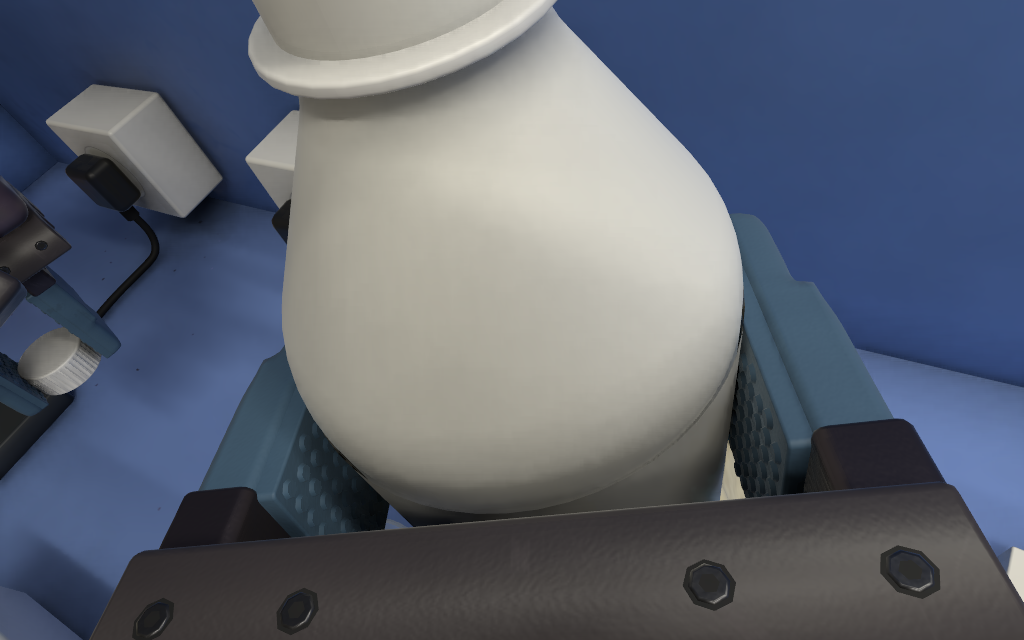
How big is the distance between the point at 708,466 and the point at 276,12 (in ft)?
0.281

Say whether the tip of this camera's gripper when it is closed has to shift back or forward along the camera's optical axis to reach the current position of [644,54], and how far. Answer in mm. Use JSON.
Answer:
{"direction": "forward", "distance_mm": 116}

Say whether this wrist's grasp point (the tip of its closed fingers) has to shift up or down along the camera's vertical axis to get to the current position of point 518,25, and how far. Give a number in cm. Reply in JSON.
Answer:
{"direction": "up", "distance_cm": 2.5}

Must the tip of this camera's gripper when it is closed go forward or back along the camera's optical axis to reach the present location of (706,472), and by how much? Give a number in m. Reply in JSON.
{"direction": "back", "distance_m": 0.033}

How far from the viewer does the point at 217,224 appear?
0.527 m

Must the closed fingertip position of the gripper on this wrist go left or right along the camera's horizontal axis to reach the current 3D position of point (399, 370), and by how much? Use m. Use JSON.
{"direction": "left", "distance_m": 0.018}

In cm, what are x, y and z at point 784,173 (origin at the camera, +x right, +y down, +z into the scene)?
(11.9, -6.4, 26.2)

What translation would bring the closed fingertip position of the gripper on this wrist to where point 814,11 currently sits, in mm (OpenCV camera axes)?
(98, -105, 75)

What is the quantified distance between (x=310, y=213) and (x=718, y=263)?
0.164 feet

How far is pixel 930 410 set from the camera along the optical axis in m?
0.300

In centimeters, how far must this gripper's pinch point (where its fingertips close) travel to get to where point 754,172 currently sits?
18.4

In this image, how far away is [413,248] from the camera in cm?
6.2

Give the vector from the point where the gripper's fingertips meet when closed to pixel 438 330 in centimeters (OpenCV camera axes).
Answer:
(-1.4, 0.2, -6.7)

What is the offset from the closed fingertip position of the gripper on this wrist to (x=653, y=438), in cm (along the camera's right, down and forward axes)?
(1.2, 1.5, -5.7)

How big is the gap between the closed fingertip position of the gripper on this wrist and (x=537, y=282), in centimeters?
6.8

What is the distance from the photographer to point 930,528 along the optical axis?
0.057m

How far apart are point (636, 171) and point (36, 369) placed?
0.353 metres

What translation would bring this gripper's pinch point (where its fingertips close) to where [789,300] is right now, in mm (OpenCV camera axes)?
(37, -2, -40)

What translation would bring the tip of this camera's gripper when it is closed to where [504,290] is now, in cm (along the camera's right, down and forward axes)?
(-0.6, -0.2, -6.9)

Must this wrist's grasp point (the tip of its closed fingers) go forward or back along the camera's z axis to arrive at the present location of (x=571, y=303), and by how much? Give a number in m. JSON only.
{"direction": "back", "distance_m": 0.067}
